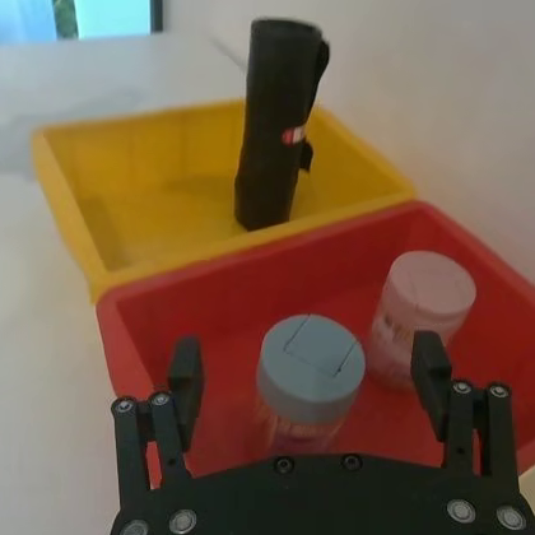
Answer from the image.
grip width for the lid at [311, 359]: 5 centimeters.
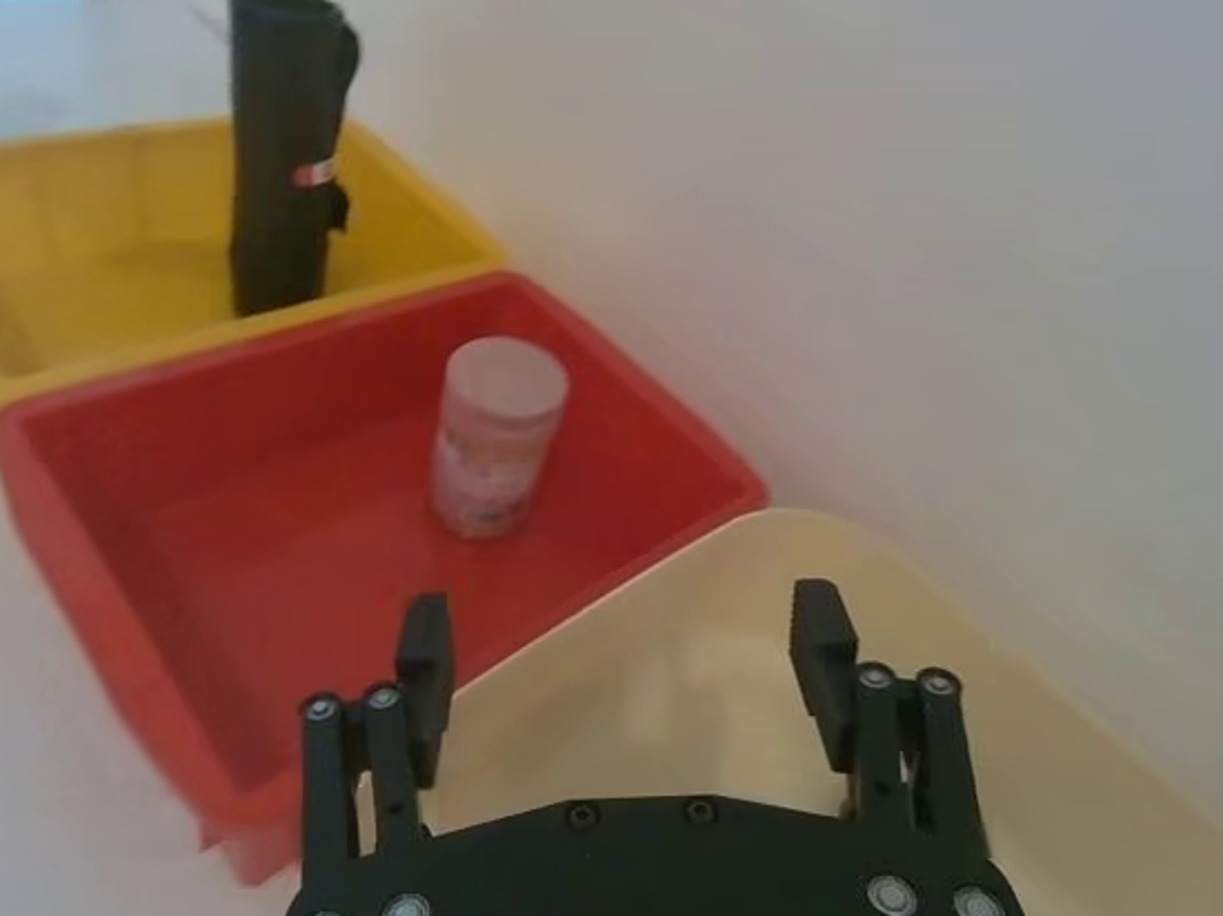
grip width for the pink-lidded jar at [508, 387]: 5 centimeters.
